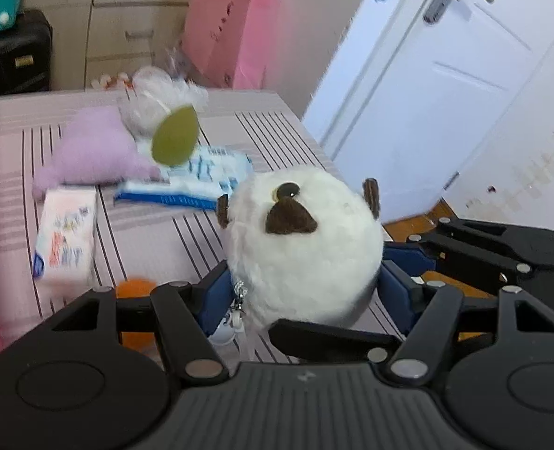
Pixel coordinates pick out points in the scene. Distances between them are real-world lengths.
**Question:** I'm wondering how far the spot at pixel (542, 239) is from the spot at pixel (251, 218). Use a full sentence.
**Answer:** A string stretched from the spot at pixel (251, 218) to the spot at pixel (542, 239) would measure 0.150 m.

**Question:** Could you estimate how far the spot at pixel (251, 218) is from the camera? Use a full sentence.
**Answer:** From the look of it, the spot at pixel (251, 218) is 0.137 m from the camera.

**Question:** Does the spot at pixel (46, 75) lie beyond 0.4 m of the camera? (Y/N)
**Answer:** Y

